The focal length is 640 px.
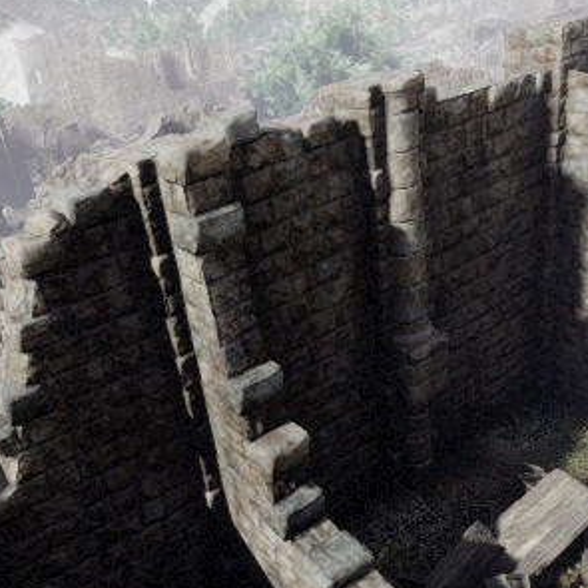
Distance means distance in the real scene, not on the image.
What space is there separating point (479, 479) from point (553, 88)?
8227 mm

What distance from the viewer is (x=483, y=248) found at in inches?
554

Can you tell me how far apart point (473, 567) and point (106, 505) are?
6495mm

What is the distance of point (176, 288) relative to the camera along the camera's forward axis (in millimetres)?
9512

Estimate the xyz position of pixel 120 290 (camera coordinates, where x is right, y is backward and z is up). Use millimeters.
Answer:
(-2601, -9271, 48)

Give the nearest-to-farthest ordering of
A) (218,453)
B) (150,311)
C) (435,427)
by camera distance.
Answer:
(150,311) → (218,453) → (435,427)

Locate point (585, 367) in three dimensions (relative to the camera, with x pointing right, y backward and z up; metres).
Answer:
(6.74, -15.59, -1.78)

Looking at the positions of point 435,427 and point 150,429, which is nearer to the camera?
point 150,429

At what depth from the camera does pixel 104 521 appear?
32.7ft

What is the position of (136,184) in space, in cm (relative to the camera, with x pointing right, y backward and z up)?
(-224, -888, 152)

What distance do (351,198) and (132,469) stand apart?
19.7 feet

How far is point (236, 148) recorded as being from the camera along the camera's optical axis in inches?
391

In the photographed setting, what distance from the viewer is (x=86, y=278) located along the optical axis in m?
8.91

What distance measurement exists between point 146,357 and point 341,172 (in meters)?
4.63

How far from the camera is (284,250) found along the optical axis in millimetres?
10935

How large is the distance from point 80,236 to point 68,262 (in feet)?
1.31

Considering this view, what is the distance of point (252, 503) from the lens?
1003 centimetres

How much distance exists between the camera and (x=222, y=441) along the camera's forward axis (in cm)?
1024

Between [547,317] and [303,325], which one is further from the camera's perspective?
[547,317]

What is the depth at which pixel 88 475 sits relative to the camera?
31.5 feet

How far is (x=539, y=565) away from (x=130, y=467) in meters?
7.01

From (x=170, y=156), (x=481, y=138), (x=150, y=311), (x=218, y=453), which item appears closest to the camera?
(x=170, y=156)

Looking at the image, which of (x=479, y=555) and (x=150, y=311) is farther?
(x=479, y=555)
